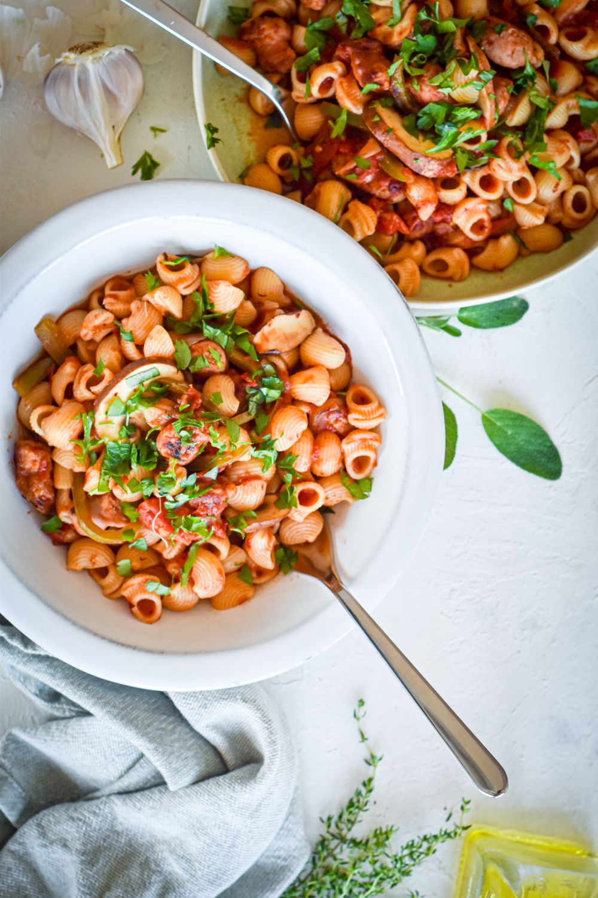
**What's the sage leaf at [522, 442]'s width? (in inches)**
Probably around 0.9 in.

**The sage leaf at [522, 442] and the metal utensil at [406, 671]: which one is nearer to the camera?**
The metal utensil is nearer the lens.

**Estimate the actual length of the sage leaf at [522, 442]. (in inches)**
I'd guess 2.1 in.

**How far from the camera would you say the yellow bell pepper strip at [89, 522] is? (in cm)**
Estimated at 51.5 cm.

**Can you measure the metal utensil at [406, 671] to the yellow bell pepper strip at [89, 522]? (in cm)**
They're about 14.9 cm apart.

